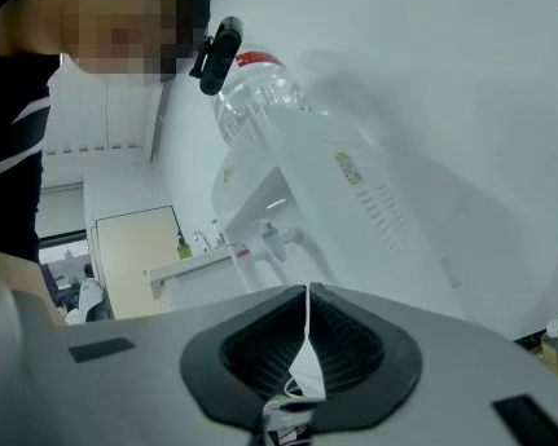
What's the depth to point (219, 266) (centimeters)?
It's 83.7 cm away.
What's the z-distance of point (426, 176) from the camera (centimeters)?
37.8 cm, roughly.
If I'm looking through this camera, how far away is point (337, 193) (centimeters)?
Roughly 27.2 cm.
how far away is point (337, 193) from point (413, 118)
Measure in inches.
Close to 12.8 in.
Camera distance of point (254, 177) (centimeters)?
Around 30.1 cm.
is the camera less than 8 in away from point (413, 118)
no
